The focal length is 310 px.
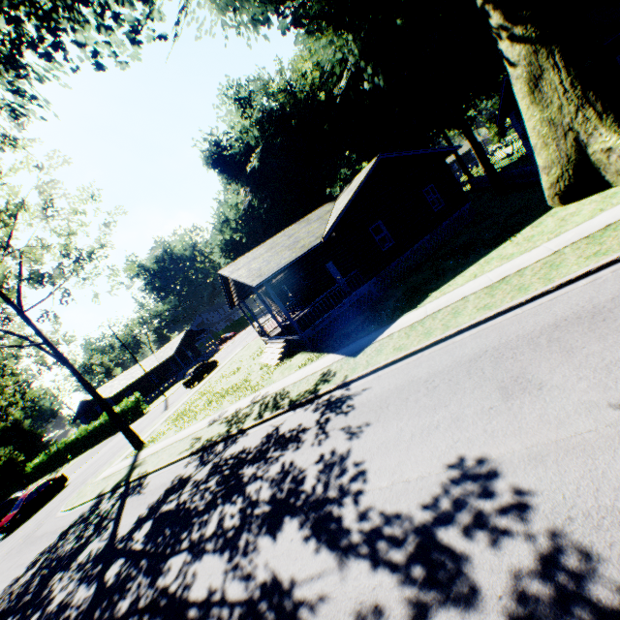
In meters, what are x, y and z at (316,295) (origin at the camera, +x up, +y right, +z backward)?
(1.11, 0.50, -24.44)

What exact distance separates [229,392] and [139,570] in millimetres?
12051

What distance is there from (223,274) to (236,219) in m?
14.1

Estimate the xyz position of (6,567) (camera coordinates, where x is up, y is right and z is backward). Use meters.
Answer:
(-13.12, -15.49, -15.81)

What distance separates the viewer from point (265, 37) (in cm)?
1625

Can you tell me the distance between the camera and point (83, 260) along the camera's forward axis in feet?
63.3

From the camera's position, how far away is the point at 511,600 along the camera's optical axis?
10.1ft

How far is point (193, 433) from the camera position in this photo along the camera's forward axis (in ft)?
52.5

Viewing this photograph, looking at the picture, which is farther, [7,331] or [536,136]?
[7,331]

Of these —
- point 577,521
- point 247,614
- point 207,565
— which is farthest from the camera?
point 207,565

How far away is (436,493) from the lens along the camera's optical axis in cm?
462

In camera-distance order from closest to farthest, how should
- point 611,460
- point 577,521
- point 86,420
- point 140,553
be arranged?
point 577,521, point 611,460, point 140,553, point 86,420

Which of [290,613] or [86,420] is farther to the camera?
[86,420]

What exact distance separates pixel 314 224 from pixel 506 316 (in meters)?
13.9

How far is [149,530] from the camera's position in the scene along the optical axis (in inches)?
371

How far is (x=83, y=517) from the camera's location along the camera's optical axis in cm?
1512

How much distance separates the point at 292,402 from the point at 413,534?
728cm

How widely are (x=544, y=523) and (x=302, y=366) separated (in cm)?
1158

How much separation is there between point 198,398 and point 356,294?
16.2 metres

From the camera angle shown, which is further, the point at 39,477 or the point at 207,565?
the point at 39,477

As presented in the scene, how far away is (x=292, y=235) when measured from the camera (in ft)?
64.0

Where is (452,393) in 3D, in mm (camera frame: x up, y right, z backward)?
(-1729, 2947, -6395)

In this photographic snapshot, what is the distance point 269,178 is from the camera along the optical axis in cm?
3116
